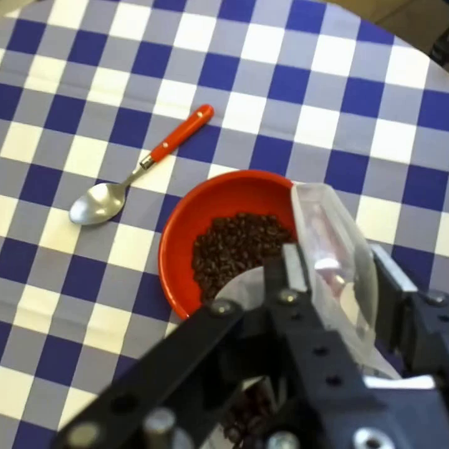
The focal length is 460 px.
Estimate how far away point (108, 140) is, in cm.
53.5
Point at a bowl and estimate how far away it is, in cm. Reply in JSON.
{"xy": [244, 191], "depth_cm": 46.2}
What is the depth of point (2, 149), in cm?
54.6
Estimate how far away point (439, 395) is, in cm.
9.4
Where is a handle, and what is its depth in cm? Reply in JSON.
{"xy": [197, 119], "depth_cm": 51.3}
